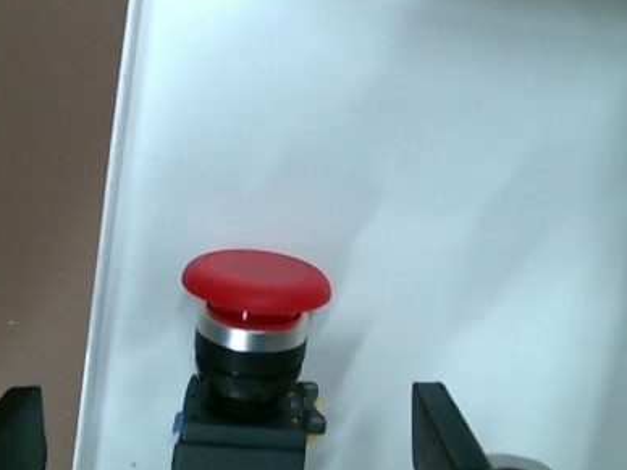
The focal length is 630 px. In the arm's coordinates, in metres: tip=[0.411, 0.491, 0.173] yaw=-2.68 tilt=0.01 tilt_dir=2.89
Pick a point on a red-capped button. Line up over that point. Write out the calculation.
Red-capped button: at (270, 285)
Spot straight below the gripper: (232, 347)
Offset right in the image: about 0.012 m
Offset up in the image: about 0.019 m
Image right, in the arm's axes = (cos(yaw), sin(yaw)) = (cos(-2.68), sin(-2.68)) = (-0.895, -0.445)
Image up, in the arm's axes = (-sin(yaw), cos(yaw)) = (0.445, -0.895)
Move = offset right * image right + offset up * image up = 0.012 * (-0.895, -0.445) + 0.019 * (0.445, -0.895) = (-0.002, -0.022) m
Target = tip + move = (0.411, 0.491) + (-0.002, -0.022) = (0.409, 0.469) m
Distance to move = sqrt((-0.002)^2 + (-0.022)^2) = 0.022 m
Lined up before the move (within 0.02 m)? 0.022 >= 0.02, so no
